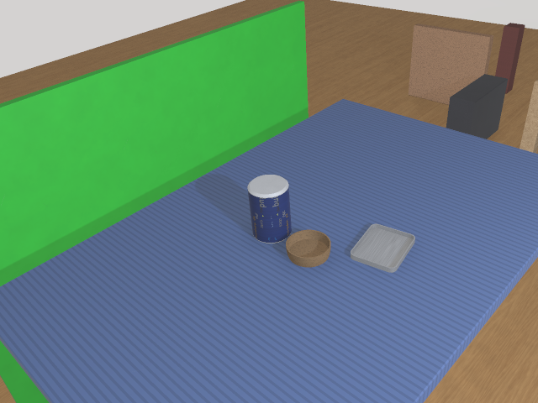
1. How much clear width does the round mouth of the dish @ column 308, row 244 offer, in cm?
7.5 centimeters.
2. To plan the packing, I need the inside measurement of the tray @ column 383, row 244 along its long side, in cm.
10.0 centimeters.
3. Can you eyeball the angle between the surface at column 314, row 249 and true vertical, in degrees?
90 degrees.
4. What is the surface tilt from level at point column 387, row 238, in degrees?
0 degrees.
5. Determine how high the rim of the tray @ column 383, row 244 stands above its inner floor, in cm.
0.8 centimeters.
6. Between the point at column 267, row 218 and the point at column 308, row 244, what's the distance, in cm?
9.1 centimeters.
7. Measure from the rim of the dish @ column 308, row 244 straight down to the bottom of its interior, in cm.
1.9 centimeters.
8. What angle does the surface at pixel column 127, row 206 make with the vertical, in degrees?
0 degrees.
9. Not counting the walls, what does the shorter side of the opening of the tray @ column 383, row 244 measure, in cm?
8.1 centimeters.
